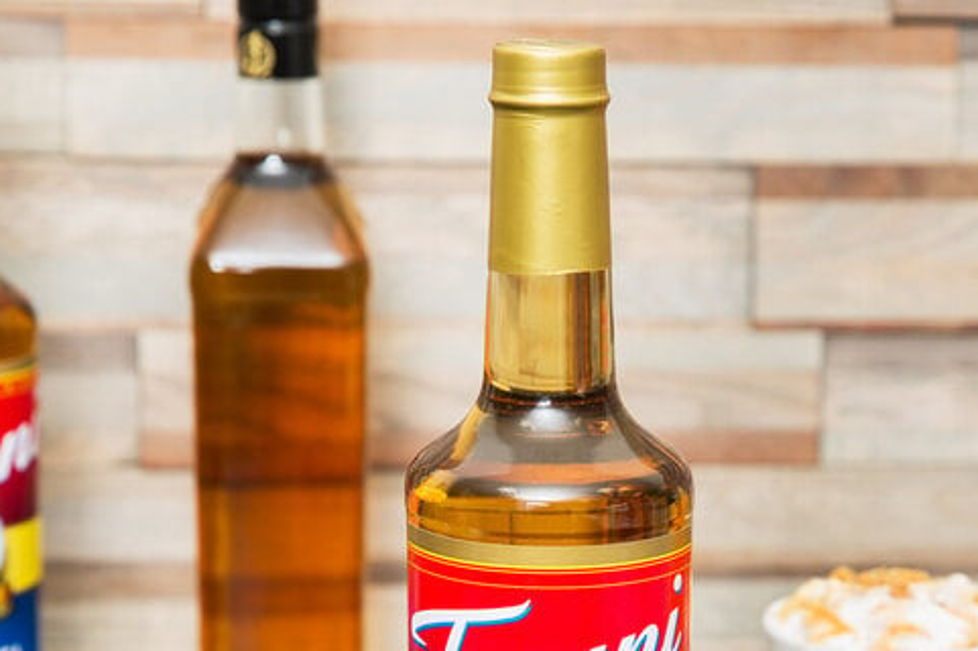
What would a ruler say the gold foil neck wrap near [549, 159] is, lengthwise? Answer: approximately 60 millimeters
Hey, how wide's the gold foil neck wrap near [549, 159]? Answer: approximately 29 millimeters
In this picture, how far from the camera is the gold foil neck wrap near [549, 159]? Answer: approximately 908 millimeters
